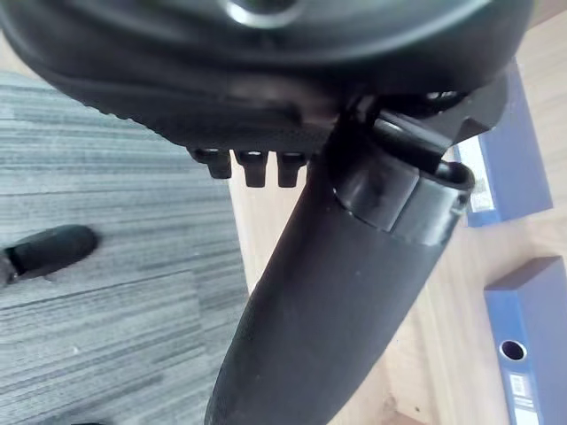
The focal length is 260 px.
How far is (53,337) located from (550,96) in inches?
36.21

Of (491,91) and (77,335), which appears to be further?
(77,335)

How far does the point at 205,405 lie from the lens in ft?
1.851

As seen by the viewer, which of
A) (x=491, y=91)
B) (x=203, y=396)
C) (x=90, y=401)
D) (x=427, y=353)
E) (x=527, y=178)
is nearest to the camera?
(x=491, y=91)

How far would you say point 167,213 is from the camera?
57.5cm

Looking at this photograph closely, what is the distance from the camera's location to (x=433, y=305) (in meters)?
0.279

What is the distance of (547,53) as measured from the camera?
1.359 feet

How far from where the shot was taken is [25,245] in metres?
0.431

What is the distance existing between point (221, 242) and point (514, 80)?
628 mm

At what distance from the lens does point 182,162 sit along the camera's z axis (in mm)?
607

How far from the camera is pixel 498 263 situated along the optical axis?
376mm

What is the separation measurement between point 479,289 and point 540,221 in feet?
0.781

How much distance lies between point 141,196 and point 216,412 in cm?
56.7

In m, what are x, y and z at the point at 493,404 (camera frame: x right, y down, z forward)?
(0.249, 0.220, 0.324)

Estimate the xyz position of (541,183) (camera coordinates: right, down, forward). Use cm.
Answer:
(39.6, -6.9, 41.8)

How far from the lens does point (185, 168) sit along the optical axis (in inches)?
23.92

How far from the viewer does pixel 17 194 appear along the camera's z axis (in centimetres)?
44.8

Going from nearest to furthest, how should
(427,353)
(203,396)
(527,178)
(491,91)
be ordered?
(491,91), (427,353), (527,178), (203,396)

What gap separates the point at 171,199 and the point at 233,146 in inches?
21.76

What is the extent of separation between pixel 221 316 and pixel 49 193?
40.3 cm

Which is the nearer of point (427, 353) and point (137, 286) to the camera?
point (427, 353)

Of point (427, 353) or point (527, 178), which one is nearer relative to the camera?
point (427, 353)

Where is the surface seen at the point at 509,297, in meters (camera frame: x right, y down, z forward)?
(0.265, 0.086, 0.323)
